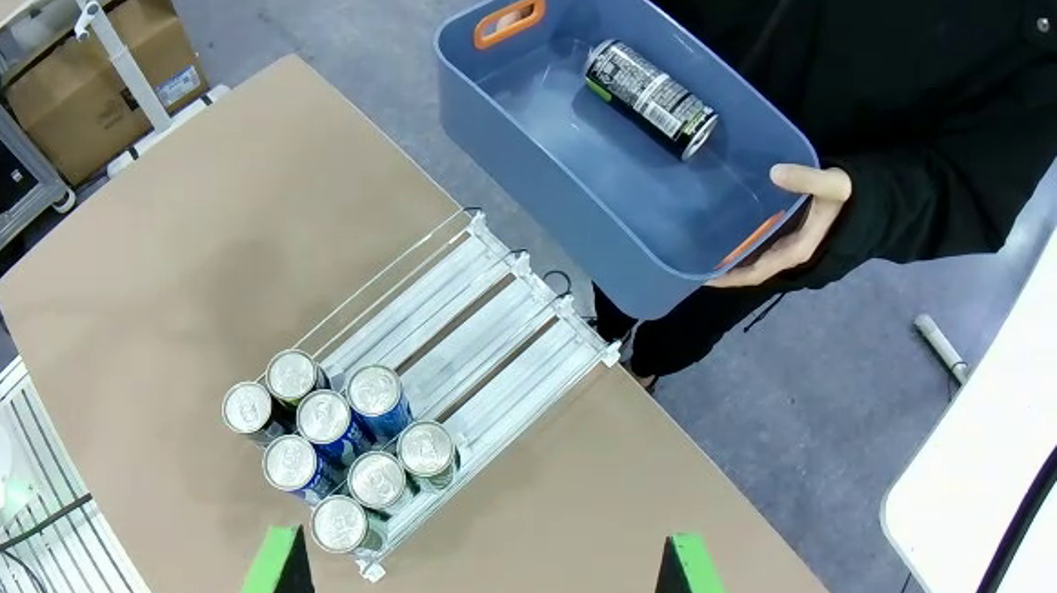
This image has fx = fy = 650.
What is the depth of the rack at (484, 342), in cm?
78.7
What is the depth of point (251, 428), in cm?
60.8
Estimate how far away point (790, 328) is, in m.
1.768
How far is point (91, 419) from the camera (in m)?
0.741
